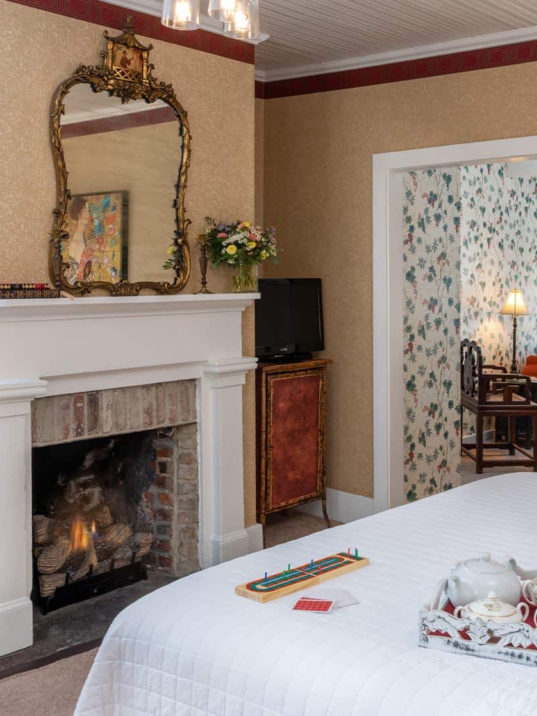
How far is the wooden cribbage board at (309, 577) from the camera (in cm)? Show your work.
Opposite edges: (243, 596), (362, 556)
True span: about 32.3 cm
Apparent span = sqrt((362 - 243)^2 + (596 - 556)^2) = 126 px
Focal length: about 860 px
Depth = focal length * true span / apparent span = 860 * 32.3 / 126 = 220.5 cm
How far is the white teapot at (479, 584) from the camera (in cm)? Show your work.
Opposite edges: (446, 581), (521, 581)
True span: about 17.2 cm
Apparent span = 521 - 446 = 75 px
Depth = focal length * true span / apparent span = 860 * 17.2 / 75 = 197.2 cm
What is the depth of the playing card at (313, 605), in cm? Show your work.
Opposite edges: (295, 603), (332, 607)
True span: about 9.0 cm
Apparent span = sqrt((332 - 295)^2 + (607 - 603)^2) = 37 px
Depth = focal length * true span / apparent span = 860 * 9.0 / 37 = 209.2 cm
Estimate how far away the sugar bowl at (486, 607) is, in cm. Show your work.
Opposite edges: (456, 608), (525, 619)
True span: about 15.1 cm
Apparent span = sqrt((525 - 456)^2 + (619 - 608)^2) = 70 px
Depth = focal length * true span / apparent span = 860 * 15.1 / 70 = 185.5 cm
